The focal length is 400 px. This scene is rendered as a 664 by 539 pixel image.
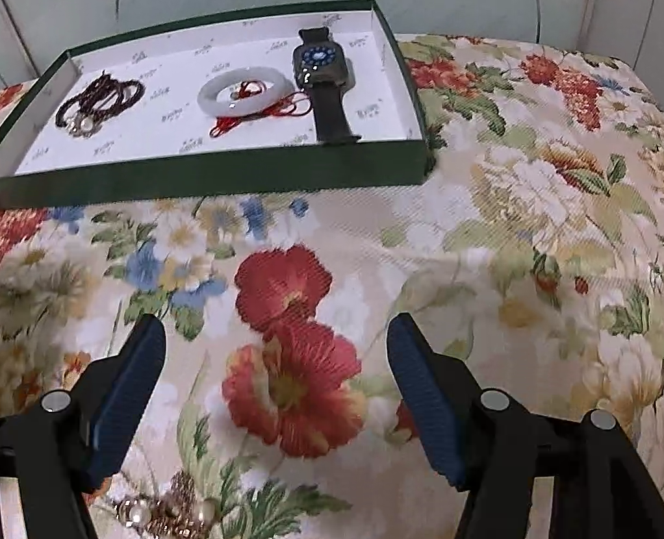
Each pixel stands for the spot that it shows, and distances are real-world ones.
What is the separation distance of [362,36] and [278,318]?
27.9 cm

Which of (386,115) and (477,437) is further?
(386,115)

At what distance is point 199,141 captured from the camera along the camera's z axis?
0.251m

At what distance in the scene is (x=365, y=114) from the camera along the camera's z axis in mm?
259

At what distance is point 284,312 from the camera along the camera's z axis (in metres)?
0.185

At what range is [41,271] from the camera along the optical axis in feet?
0.651

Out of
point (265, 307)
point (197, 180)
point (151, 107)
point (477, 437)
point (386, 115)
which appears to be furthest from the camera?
point (151, 107)

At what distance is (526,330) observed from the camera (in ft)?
0.572

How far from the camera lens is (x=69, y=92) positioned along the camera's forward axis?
31.1cm

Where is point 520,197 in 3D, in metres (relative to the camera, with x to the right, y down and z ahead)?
(0.114, -0.039, 0.218)

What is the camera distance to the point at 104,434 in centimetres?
6.7

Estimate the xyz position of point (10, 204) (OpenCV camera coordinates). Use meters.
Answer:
(-0.233, -0.041, 0.220)

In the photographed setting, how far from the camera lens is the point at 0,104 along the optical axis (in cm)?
32.7

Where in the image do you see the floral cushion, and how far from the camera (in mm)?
[570,204], 214 mm

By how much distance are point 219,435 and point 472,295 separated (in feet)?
0.428

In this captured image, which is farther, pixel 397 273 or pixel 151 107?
pixel 151 107

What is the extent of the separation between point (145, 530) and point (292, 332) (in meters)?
0.113

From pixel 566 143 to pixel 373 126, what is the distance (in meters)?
0.145
